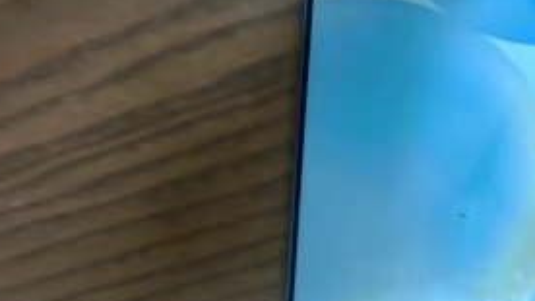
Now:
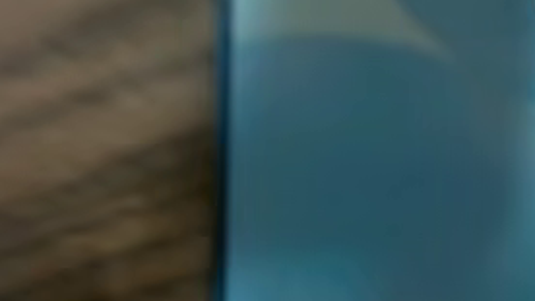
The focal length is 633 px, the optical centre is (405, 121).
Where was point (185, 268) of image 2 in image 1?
[275, 142]
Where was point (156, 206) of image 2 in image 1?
[259, 102]
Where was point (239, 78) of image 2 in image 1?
[318, 20]
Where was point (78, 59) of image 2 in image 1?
[216, 10]
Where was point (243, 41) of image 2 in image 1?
out of view
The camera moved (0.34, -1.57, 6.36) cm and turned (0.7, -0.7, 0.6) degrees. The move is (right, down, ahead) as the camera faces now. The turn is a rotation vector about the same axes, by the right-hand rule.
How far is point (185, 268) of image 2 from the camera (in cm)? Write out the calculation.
Match in image 1: (275, 142)
Lens distortion: small
Corrected for the turn = (275, 142) rotated by (-0.7, 0.7, -0.6) degrees = (283, 151)
Disparity in y = 151 - 268 = -117 px
Pixels from centre = 151 - 121 = 30 px
Depth = (focal length * move down - pixels from centre * move ahead) / disparity = (633 * (-1.57) - 30 * 6.36) / (-117) = (-993.81 - 190.8) / (-117) = -1184.61 / (-117) = 10.1 cm
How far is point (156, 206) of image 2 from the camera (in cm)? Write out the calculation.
Match in image 1: (259, 102)
Lens distortion: small
Corrected for the turn = (259, 102) rotated by (-0.7, 0.7, -0.6) degrees = (267, 111)
Disparity in x = 267 - 156 = 111 px
Pixels from centre = 267 - 405 = -138 px
Depth = (focal length * move right - pixels from centre * move ahead) / disparity = (633 * 0.34 - (-138) * 6.36) / 111 = (215.22 - (-877.68)) / 111 = 1092.9 / 111 = 9.8 cm
